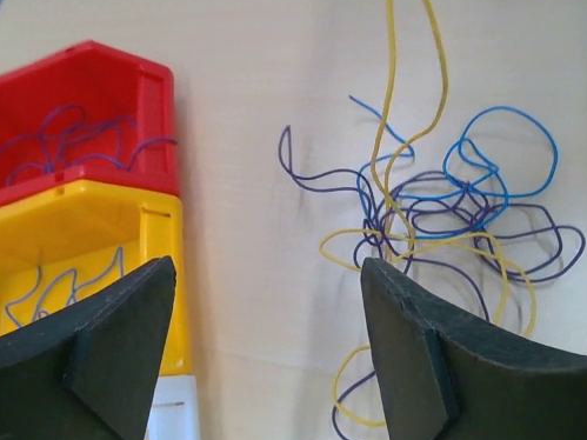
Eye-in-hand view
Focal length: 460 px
(1) Find the depth of pixel (248, 218). Measure in cm. Reply in plain English.
Solution: Roughly 33.5 centimetres from the viewpoint.
(2) What's the spatial distance between pixel (274, 373) and pixel (65, 81) in cm? Reply in plain English.
Solution: Best guess: 27.1 centimetres.
(3) Say how far pixel (213, 8) is from pixel (4, 84). Measure in cm. Reply in plain English.
Solution: Somewhere around 19.3 centimetres.
(4) depth check: pixel (373, 430) vs pixel (4, 84), which is farther
Reply in plain English.
Solution: That's pixel (4, 84).
(5) Pixel (65, 81) or pixel (213, 8), farther from camera? Reply in plain English.
Solution: Pixel (213, 8), it's more distant.
